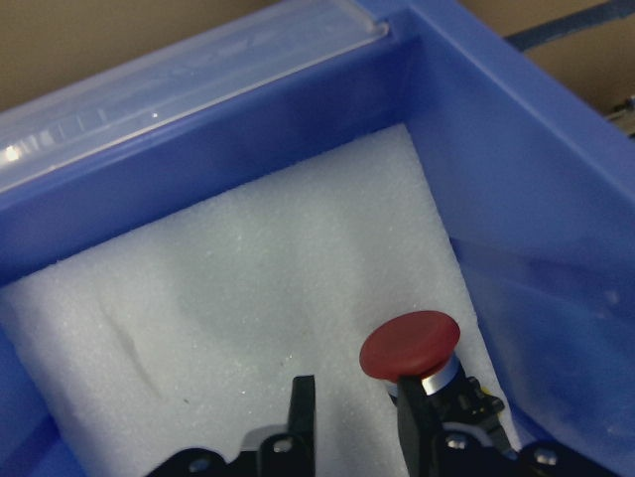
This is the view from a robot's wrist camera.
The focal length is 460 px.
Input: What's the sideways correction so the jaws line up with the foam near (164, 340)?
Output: Left by 74 mm.
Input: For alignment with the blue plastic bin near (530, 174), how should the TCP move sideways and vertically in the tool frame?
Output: Right by 41 mm, then up by 79 mm.
